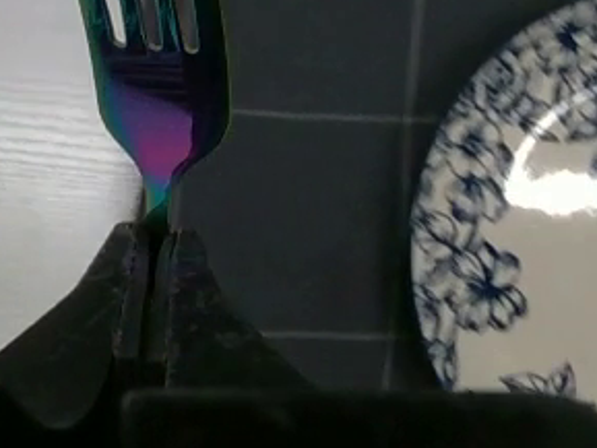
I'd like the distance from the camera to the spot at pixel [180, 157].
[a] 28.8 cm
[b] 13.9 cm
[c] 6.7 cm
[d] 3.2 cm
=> [b] 13.9 cm
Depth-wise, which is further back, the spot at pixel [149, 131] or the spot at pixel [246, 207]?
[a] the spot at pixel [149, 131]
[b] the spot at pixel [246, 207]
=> [b] the spot at pixel [246, 207]
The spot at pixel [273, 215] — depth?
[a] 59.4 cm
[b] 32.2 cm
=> [b] 32.2 cm
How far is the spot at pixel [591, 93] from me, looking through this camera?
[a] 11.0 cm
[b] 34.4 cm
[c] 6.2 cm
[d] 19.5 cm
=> [b] 34.4 cm
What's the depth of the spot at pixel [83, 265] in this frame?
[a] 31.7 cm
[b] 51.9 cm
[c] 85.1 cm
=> [a] 31.7 cm
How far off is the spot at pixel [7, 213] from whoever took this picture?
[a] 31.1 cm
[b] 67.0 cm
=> [a] 31.1 cm
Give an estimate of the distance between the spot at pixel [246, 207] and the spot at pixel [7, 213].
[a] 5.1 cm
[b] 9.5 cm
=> [b] 9.5 cm
